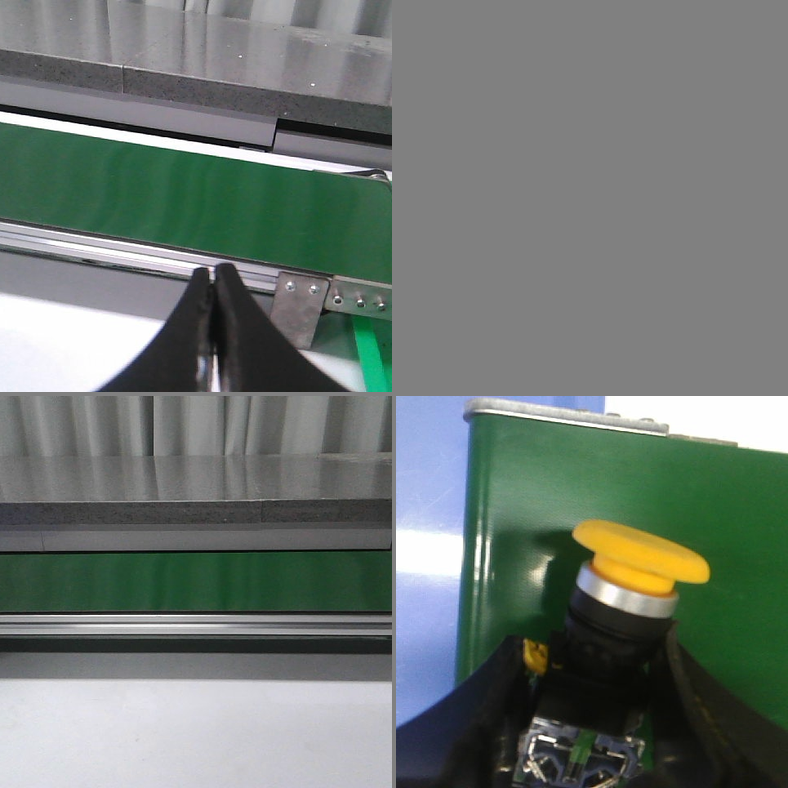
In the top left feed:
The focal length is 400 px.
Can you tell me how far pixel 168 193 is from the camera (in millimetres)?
337

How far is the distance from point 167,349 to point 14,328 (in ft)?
0.88

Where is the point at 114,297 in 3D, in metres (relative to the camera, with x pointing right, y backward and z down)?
(-0.066, -0.331, 0.082)

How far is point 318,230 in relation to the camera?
1.020ft

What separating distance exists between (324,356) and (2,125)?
0.37 m

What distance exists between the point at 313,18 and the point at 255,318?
3.544 ft

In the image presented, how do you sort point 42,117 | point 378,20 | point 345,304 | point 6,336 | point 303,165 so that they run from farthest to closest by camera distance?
point 378,20 → point 42,117 → point 303,165 → point 6,336 → point 345,304

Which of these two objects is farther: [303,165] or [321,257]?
[303,165]

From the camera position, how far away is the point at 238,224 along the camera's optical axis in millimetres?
308

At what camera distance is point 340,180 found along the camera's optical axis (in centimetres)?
38.1

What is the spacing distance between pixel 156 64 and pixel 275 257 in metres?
0.38

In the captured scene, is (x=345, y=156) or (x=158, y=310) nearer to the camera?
(x=158, y=310)

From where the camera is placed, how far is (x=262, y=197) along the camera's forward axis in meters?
0.34

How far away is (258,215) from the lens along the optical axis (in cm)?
32.1

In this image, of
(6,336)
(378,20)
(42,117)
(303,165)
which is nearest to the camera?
(6,336)

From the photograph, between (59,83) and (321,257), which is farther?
(59,83)

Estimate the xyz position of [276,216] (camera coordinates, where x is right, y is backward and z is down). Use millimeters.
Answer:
(65, -322, 16)

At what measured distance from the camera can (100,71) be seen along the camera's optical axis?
54.7 centimetres

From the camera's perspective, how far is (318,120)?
1.757ft

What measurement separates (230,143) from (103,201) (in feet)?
1.00

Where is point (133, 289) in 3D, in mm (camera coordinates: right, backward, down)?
(-52, -340, 78)

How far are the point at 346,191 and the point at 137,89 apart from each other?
32.1cm

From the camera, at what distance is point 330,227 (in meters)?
0.32
